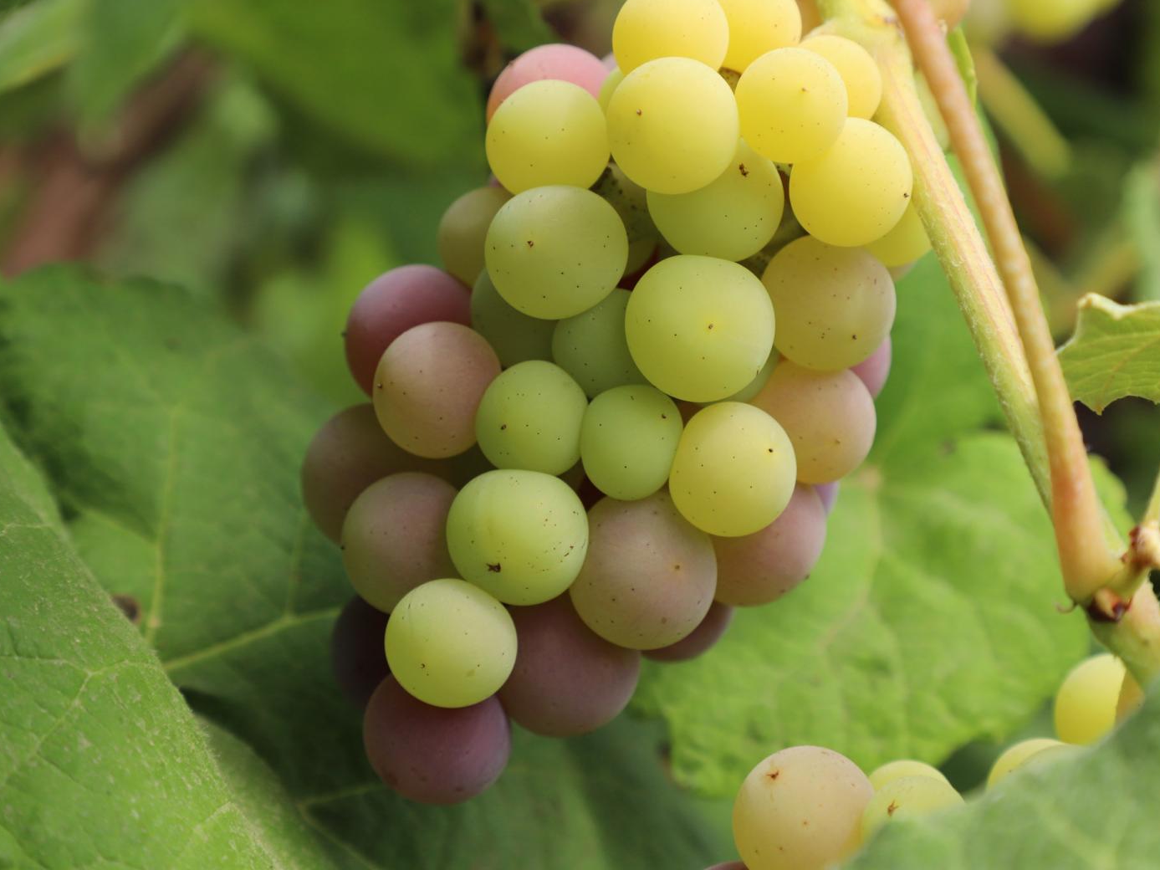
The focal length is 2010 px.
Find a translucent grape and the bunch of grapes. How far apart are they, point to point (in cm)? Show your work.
Translucent grape: at (644, 574), depth ≈ 22.2 cm
Bunch of grapes: at (610, 374), depth ≈ 22.7 cm
Difference in the image plane ≈ 2.2 cm
Depth difference = 22.7 - 22.2 = 0.5 cm
Total distance = √(difference in the image plane² + depth difference²) = √(2.2² + 0.5²) = 2.3 cm
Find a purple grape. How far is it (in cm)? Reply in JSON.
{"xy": [435, 745], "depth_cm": 22.9}
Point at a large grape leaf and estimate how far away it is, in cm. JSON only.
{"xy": [894, 591], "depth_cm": 30.4}
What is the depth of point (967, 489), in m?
0.32
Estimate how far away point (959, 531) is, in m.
0.31
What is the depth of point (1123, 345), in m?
0.23
